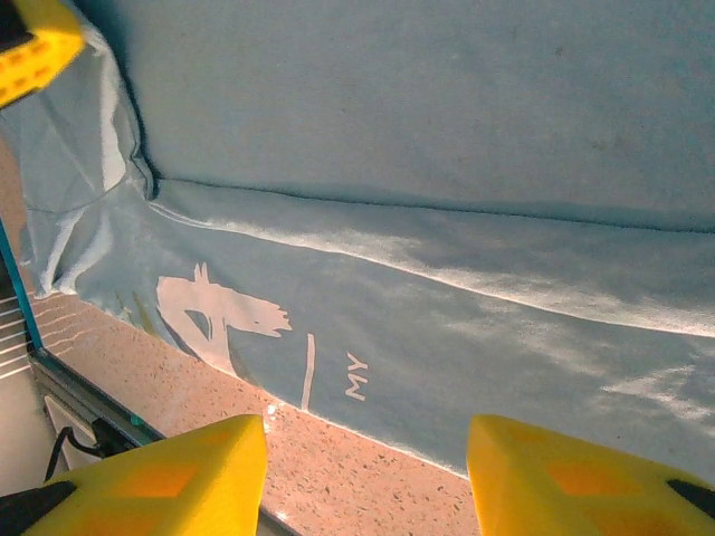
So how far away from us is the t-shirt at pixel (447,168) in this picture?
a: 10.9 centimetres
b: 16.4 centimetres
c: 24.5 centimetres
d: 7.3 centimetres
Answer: b
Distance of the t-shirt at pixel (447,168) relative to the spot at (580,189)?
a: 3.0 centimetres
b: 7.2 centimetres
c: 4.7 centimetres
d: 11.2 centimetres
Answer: c
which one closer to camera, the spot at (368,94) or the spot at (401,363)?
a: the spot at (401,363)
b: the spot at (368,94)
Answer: b
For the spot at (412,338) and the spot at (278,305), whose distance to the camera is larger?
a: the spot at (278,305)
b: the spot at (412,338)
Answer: a
